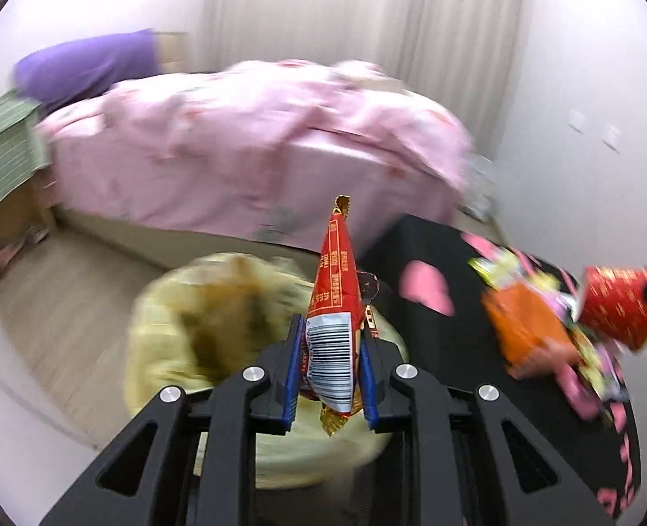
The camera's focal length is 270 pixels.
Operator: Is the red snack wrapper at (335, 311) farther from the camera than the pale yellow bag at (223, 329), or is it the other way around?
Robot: The pale yellow bag.
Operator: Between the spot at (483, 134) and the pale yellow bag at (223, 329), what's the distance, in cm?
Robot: 238.6cm.
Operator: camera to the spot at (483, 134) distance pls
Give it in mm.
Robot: 1793mm.
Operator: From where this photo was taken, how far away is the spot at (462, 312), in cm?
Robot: 30.0cm.
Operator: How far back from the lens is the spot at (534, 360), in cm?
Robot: 21.3cm.
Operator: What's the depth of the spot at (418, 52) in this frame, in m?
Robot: 1.542m.
